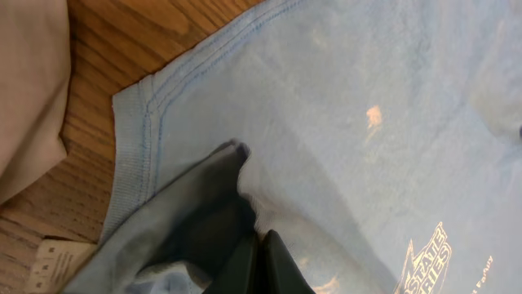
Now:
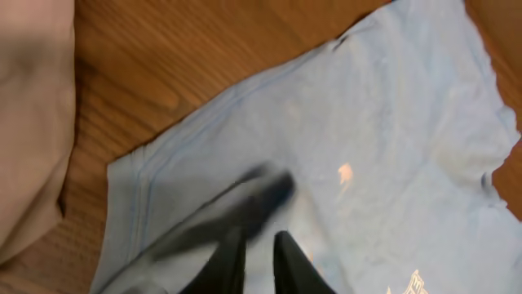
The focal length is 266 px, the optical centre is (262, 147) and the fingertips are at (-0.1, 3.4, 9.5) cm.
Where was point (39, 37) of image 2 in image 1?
out of view
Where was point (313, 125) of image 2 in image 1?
[342, 59]
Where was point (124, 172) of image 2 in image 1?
[131, 104]
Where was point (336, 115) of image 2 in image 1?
[368, 48]
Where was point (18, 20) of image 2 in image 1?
out of view
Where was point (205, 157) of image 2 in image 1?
[222, 90]
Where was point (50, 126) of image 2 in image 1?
[41, 44]
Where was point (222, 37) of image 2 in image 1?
out of view
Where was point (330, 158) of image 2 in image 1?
[359, 98]
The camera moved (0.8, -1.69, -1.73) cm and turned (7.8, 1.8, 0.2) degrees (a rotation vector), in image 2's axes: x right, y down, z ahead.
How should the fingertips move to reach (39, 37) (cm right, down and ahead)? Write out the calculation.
Match in image 1: out of view, so can't triangulate
Depth by eye ≈ 11.3 cm
Right of the camera ≈ -9.6 cm
Down from the camera ≈ -4.8 cm
From the fingertips = (right, down, depth) - fingertips = (-9.6, -4.8, 11.3) - (-0.1, 3.4, 9.5) = (-9.5, -8.2, 1.8) cm
Would the fingertips close on that exact spot? no
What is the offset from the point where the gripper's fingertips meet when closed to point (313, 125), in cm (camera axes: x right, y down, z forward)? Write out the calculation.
Match in image 1: (342, 59)
Lens distortion: small
Without the rotation = (342, 59) rotated by (-7.8, -1.8, -0.2) degrees = (330, 98)
Parallax in y = 98 - 125 = -27 px
Pixels from centre = 98 - 147 = -49 px
Depth = (focal length × move down - pixels from centre × move ahead) / parallax = (266 × (-1.69) - (-49) × (-1.73)) / (-27) = (-449.54 - 84.77) / (-27) = -534.31 / (-27) = 19.8 cm
Right of the camera = (x - centre x) × depth / focal length = (313 - 262) × 19.8 / 266 = 3.8 cm
Down from the camera = (y - centre y) × depth / focal length = (125 - 147) × 19.8 / 266 = -1.6 cm
From the fingertips = (right, down, depth) - fingertips = (3.8, -1.6, 19.8) - (-0.1, 3.4, 9.5) = (3.9, -5.0, 10.3) cm
Would the fingertips close on that exact spot? no
